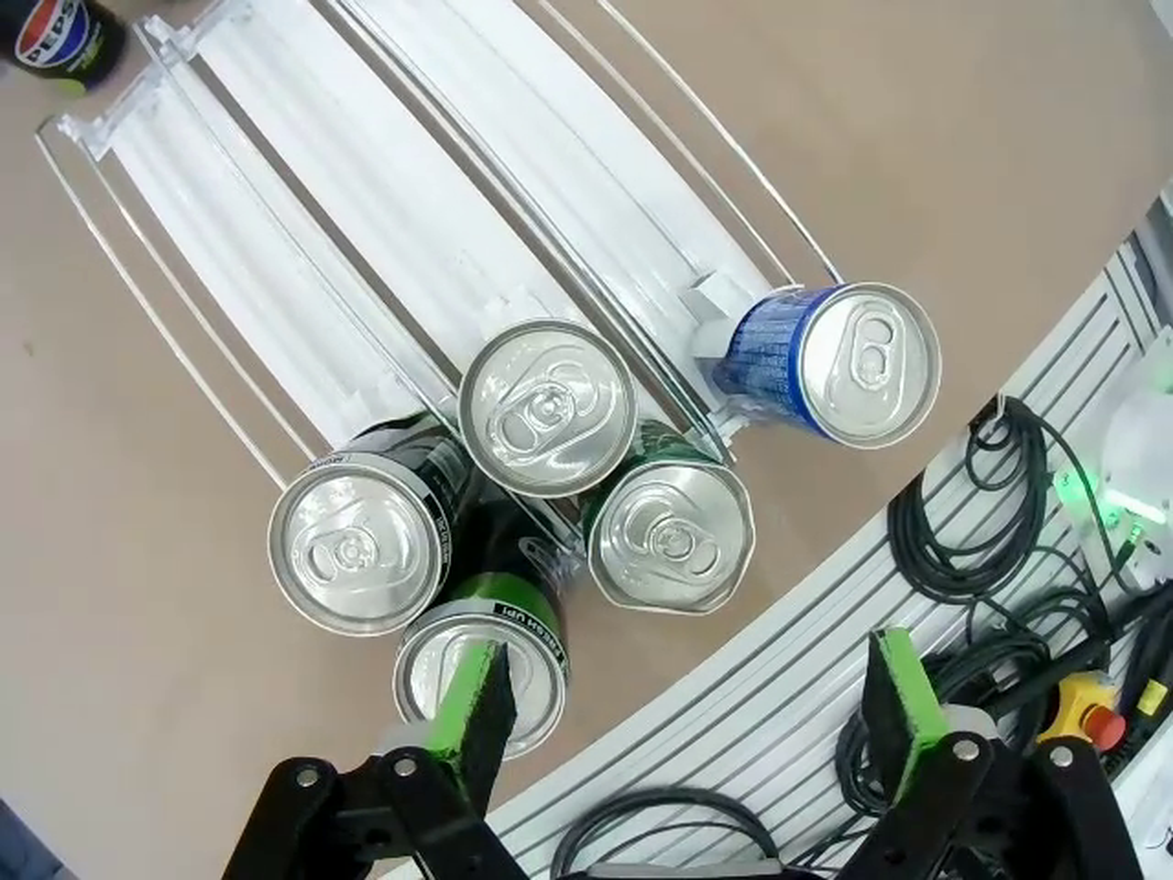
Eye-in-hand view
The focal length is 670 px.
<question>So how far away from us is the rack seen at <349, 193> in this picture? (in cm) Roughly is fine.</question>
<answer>Looks like 29 cm.</answer>
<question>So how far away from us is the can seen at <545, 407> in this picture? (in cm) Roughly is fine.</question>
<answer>Looks like 18 cm.</answer>
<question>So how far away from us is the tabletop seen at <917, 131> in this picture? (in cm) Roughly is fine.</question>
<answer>Looks like 32 cm.</answer>
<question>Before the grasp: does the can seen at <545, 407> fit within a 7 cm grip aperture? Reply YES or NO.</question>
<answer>YES</answer>
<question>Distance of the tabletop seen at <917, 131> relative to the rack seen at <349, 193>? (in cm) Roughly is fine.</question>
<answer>approx 31 cm</answer>
